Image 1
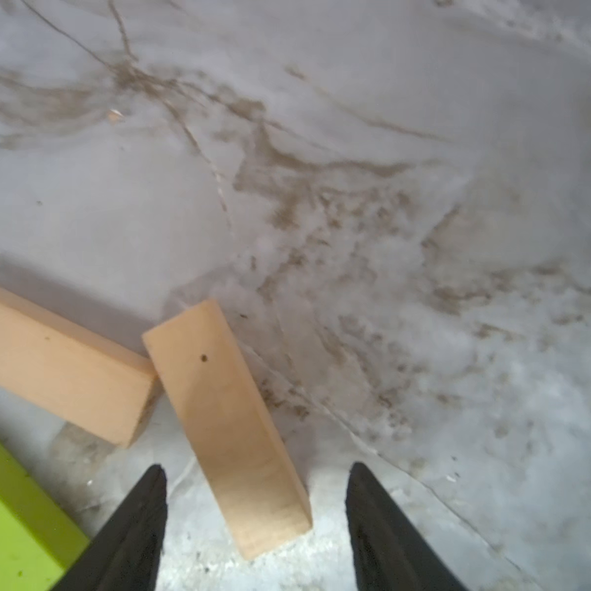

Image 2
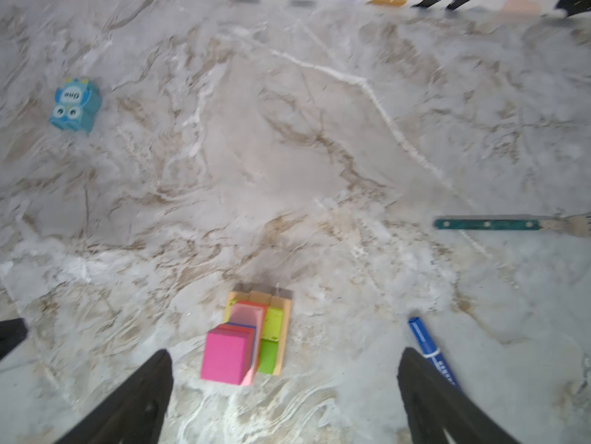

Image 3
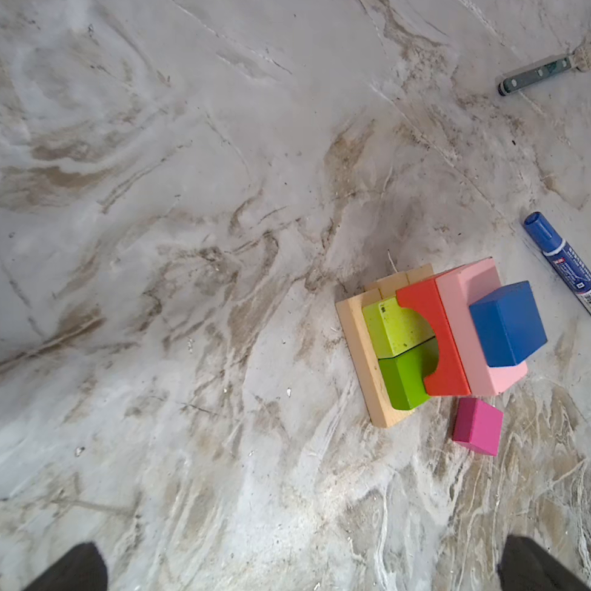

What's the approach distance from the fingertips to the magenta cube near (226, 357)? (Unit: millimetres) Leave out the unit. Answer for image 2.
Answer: 57
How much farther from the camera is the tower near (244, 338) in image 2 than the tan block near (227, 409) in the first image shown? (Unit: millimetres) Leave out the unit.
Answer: 76
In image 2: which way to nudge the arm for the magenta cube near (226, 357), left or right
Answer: left
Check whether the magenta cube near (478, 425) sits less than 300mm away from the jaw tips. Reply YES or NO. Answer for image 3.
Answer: YES
